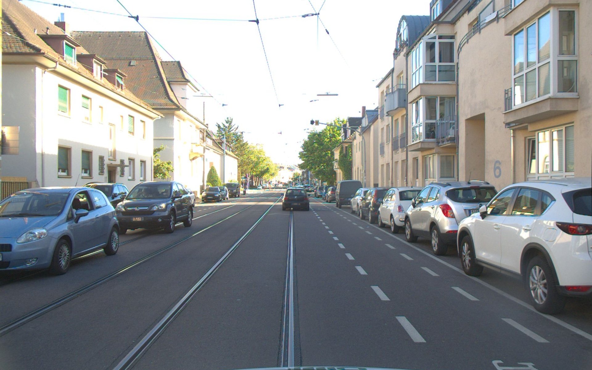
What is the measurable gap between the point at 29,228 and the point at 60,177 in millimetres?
17694

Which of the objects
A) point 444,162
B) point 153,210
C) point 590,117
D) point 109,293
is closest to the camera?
point 109,293

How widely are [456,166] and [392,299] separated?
749 inches

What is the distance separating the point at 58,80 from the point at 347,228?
16.0 m

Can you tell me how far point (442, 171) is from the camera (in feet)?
81.2

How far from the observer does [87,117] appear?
1103 inches

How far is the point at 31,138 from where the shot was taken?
2200 cm

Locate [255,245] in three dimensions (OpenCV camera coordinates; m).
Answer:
(-1.16, 1.55, 12.64)

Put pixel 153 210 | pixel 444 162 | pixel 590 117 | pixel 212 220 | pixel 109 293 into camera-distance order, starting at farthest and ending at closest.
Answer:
1. pixel 444 162
2. pixel 212 220
3. pixel 153 210
4. pixel 590 117
5. pixel 109 293

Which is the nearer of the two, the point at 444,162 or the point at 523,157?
the point at 523,157

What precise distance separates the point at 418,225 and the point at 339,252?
9.52ft

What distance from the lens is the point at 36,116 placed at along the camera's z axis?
22.0m

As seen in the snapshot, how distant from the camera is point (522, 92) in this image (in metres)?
14.2

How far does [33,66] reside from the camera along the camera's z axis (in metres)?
22.0

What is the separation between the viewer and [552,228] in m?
6.23

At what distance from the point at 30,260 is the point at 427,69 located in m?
21.1

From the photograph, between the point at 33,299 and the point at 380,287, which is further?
the point at 380,287

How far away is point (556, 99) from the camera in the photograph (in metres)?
12.2

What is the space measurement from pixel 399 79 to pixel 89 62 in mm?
19820

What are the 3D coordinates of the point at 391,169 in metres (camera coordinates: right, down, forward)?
(6.43, -0.86, 35.42)

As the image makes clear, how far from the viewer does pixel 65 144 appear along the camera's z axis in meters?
24.7

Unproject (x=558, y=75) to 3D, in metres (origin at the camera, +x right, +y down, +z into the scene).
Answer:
(6.49, -2.55, 12.53)

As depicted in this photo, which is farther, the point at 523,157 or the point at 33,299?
the point at 523,157
